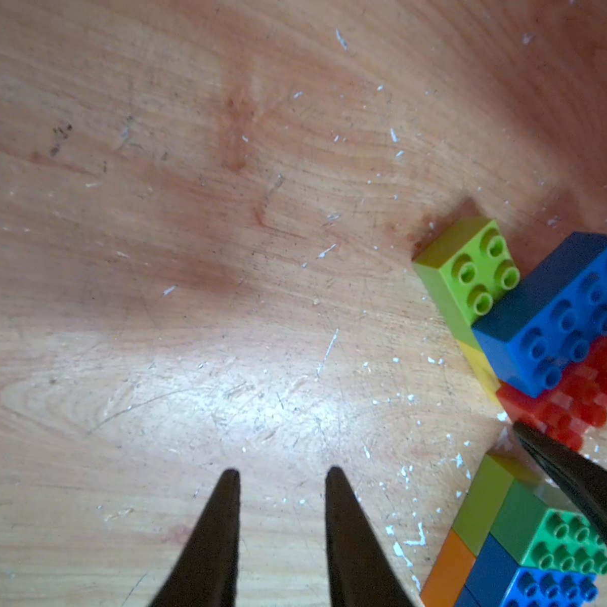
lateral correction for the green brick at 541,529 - Right.
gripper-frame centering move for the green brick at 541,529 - 12.6 cm to the right, 8.2 cm down.
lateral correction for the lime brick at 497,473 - Right.
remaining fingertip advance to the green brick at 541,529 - 3.7 cm.
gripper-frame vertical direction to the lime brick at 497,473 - Down.
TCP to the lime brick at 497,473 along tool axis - 6.5 cm.
